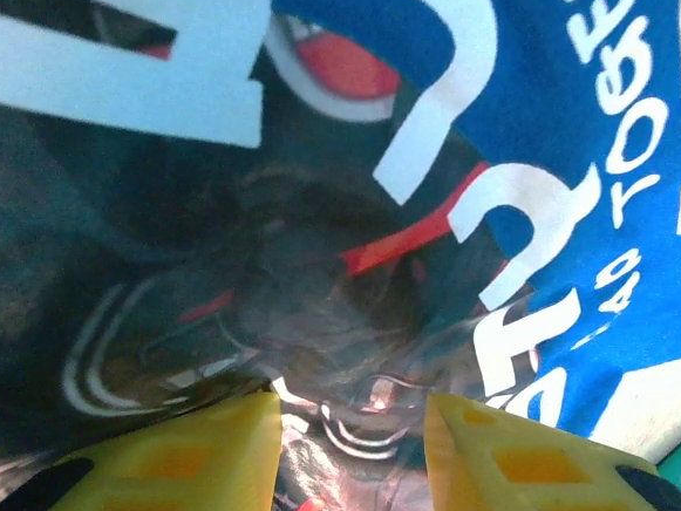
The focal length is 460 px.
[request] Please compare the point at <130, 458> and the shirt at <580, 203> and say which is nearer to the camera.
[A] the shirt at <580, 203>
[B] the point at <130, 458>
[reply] B
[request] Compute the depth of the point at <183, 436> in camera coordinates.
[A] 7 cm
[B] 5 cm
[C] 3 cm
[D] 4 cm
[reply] A
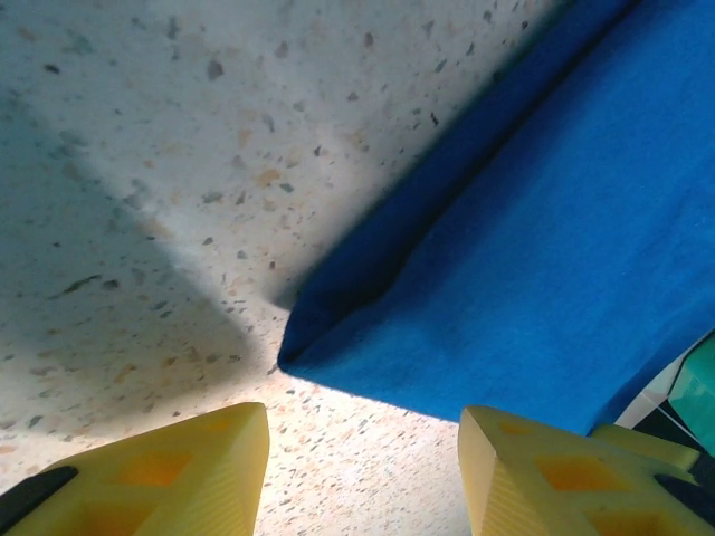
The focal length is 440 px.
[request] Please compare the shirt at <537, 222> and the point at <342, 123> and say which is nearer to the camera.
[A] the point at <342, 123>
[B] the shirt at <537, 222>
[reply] A
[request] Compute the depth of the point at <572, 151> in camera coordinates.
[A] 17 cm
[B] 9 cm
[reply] B
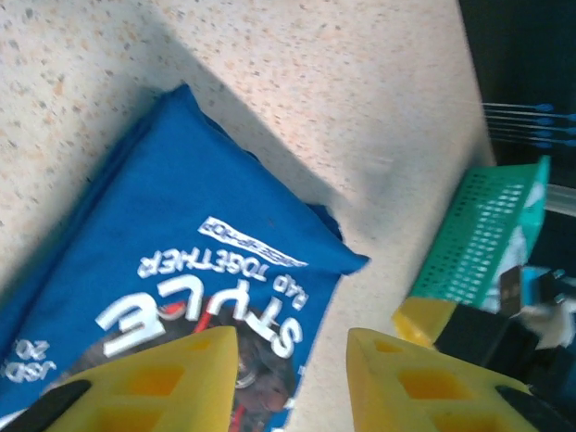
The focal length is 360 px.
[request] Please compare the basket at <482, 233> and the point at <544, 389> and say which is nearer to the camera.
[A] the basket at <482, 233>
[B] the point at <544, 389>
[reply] B
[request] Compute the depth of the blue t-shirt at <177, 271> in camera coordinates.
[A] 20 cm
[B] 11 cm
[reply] A
